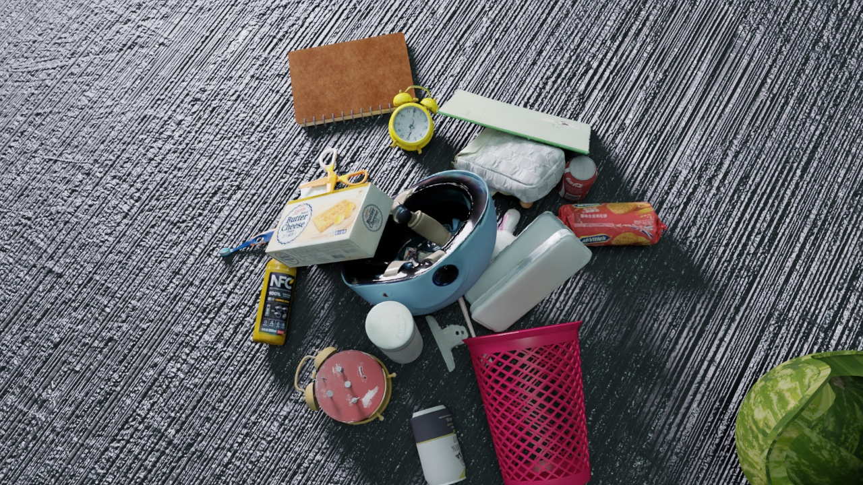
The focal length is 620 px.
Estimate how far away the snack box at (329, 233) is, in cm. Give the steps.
Edges: (274, 231), (388, 217)
True size parallel to the image plane ~ 18.2 cm
Apparent size = sqrt((388 - 274)**2 + (231 - 217)**2) = 115 px
Distance from the camera = focal length * true size / apparent size = 620 * 18.2 / 115 = 98.1 cm
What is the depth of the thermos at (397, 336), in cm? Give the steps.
Edges: (379, 303), (409, 363)
True size parallel to the image plane ~ 10.1 cm
Apparent size = sqrt((409 - 379)**2 + (363 - 303)**2) = 67 px
Distance from the camera = focal length * true size / apparent size = 620 * 10.1 / 67 = 93.5 cm
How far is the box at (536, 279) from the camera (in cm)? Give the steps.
Edges: (474, 320), (571, 230)
True size parallel to the image plane ~ 21.6 cm
Apparent size = sqrt((571 - 474)**2 + (320 - 230)**2) = 132 px
Distance from the camera = focal length * true size / apparent size = 620 * 21.6 / 132 = 101.5 cm
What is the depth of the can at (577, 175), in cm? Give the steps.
Edges: (585, 155), (570, 201)
True size parallel to the image plane ~ 8.1 cm
Apparent size = sqrt((585 - 570)**2 + (201 - 155)**2) = 48 px
Distance from the camera = focal length * true size / apparent size = 620 * 8.1 / 48 = 104.6 cm
